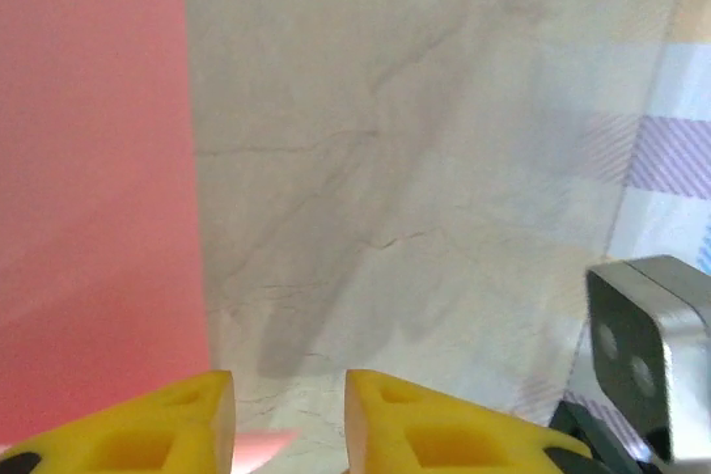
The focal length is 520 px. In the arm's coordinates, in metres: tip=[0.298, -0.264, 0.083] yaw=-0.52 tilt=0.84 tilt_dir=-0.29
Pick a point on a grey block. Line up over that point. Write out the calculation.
Grey block: at (644, 339)
Where the gripper would land: (106, 291)
Error right in the image ≈ 0.087 m
Error up in the image ≈ -0.010 m
Image right, in the arm's axes = (cos(yaw), sin(yaw)) = (cos(-0.52), sin(-0.52)) = (0.868, -0.497)
Image up, in the arm's axes = (-sin(yaw), cos(yaw)) = (0.497, 0.868)
Move = error right * image right + error up * image up = 0.087 * (0.868, -0.497) + (-0.010) * (0.497, 0.868) = (0.071, -0.052) m
Goal = tip + move = (0.298, -0.264) + (0.071, -0.052) = (0.369, -0.316) m
Length of the move = sqrt(0.071^2 + (-0.052)^2) = 0.088 m
Lined up to begin with (within 0.02 m)? 0.088 >= 0.02, so no
